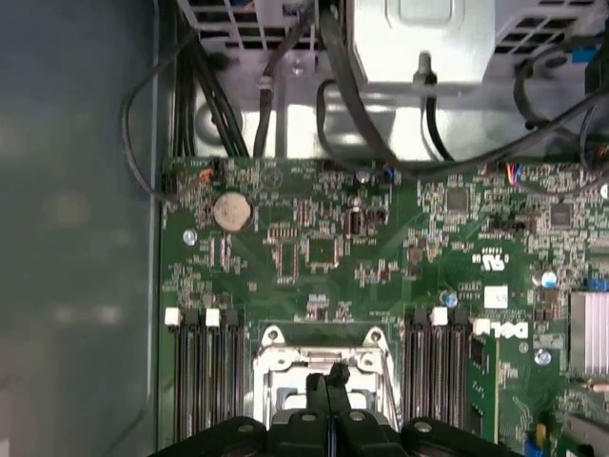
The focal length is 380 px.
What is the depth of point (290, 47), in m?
0.204
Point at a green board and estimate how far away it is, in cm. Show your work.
Pixel: (322, 249)
Edges: (161, 291), (568, 314)
Size in the image = √((568 − 161)² + (314 − 291)²) = 408 px
Actual size ≈ 22.8 cm
Distance = focal length × actual size ÷ size in the image = 380 × 22.8 ÷ 408 = 21.2 cm
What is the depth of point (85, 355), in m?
0.143
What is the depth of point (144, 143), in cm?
19.3
